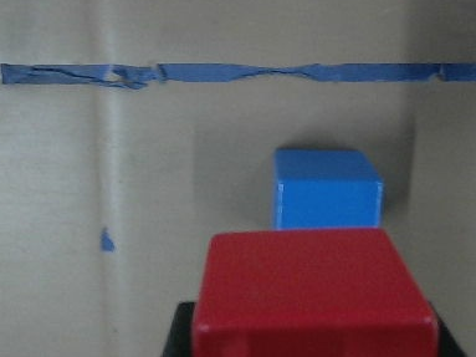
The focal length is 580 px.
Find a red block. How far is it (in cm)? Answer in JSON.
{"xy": [315, 327], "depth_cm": 11.5}
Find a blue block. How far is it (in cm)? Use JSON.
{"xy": [326, 188], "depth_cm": 26.9}
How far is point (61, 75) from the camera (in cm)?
30.4
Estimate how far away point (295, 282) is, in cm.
12.8
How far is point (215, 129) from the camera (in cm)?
31.4
